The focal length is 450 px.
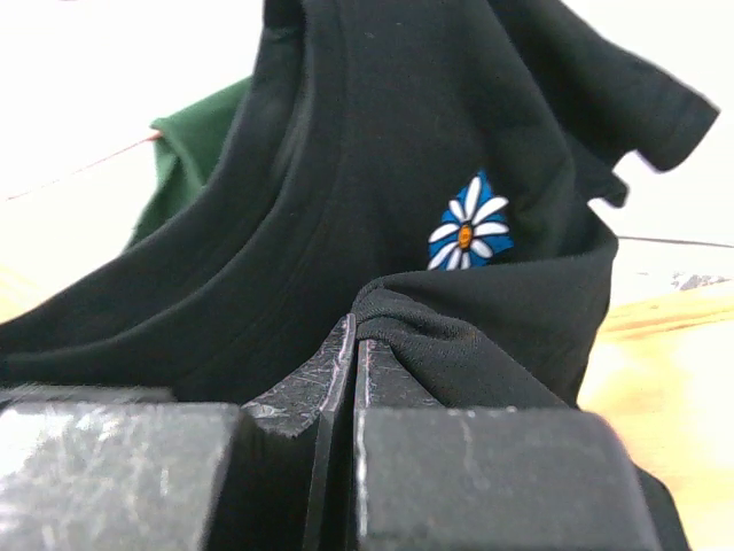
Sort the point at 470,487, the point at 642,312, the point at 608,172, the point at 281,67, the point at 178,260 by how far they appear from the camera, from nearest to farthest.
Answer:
the point at 470,487
the point at 178,260
the point at 281,67
the point at 608,172
the point at 642,312

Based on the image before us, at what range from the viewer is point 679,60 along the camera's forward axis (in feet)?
1.262

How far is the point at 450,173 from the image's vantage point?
0.756 feet

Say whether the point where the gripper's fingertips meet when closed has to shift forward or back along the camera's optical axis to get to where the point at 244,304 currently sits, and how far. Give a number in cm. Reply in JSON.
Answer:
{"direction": "forward", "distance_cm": 3.7}

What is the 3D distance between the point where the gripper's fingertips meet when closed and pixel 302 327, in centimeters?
6.1

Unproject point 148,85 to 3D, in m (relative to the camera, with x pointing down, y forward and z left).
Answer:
(-0.218, 0.520, 0.265)

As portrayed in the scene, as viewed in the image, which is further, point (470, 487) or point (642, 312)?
point (642, 312)

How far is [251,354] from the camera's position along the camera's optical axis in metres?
0.193

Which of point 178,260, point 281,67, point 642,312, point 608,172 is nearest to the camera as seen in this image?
point 178,260

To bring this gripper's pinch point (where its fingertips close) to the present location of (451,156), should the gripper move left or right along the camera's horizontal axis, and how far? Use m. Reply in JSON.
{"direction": "right", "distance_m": 0.044}

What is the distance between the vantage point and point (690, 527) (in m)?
0.378

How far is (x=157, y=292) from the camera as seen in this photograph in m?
0.174

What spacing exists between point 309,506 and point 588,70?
0.857ft

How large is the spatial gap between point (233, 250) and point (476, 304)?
0.102 m

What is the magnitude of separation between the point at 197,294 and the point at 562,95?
0.222m

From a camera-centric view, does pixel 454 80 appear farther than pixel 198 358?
Yes

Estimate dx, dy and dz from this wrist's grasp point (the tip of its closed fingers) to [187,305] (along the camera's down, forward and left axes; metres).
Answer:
(-0.006, 0.022, 0.067)

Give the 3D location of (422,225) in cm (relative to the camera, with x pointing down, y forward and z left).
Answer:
(-2.4, 22.6, -2.3)

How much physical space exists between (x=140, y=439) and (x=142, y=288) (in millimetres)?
157

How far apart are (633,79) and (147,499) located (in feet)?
0.963

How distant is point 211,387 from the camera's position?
0.185m

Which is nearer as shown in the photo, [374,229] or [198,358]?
[198,358]

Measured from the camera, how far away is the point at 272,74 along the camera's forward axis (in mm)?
200

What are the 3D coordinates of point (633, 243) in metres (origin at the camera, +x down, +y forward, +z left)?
(-0.037, 0.574, -0.331)

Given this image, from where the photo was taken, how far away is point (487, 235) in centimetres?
24.2

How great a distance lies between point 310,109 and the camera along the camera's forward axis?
0.195 meters

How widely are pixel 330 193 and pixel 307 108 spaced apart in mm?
38
